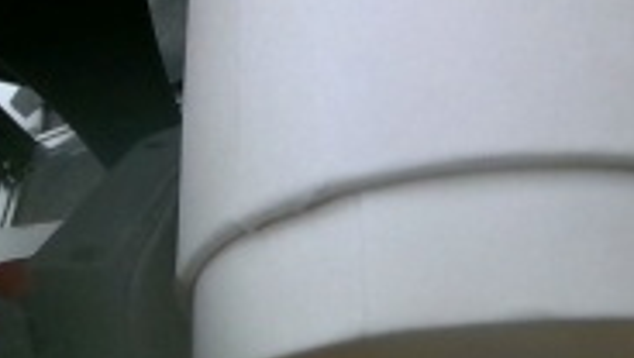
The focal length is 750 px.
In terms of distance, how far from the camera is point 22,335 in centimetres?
6.4

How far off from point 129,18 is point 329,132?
41.7cm

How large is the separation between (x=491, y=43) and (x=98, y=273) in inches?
1.58

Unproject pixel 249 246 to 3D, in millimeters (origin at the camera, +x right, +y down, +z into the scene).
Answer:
(-5, 5, 59)

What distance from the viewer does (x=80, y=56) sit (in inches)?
18.14

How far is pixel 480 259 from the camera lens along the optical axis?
5.0cm

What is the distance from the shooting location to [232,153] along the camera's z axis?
0.06m

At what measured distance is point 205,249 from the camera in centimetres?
6.3

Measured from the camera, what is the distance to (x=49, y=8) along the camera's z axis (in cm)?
42.5

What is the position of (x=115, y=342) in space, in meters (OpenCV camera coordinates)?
(-0.018, 0.014, 0.070)

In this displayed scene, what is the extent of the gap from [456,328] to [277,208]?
16 millimetres

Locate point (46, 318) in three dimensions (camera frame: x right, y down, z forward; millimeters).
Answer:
(-24, 12, 70)

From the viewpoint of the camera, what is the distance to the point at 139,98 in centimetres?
49.6

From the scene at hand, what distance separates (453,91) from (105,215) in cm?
4.1

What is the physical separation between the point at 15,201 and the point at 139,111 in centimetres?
126.0

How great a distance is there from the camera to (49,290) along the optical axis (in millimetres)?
70

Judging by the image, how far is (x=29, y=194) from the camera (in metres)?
1.65
